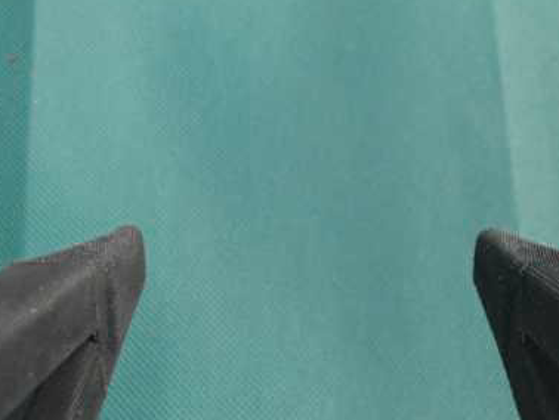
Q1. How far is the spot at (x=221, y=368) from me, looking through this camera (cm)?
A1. 24.7 centimetres

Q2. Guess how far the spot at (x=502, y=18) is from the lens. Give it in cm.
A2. 28.4 centimetres

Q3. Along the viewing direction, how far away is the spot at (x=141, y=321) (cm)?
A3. 25.1 centimetres

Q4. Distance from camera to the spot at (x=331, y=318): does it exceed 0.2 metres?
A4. Yes

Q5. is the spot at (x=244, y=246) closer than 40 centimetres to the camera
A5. Yes

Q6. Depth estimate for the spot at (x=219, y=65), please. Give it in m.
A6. 0.277 metres

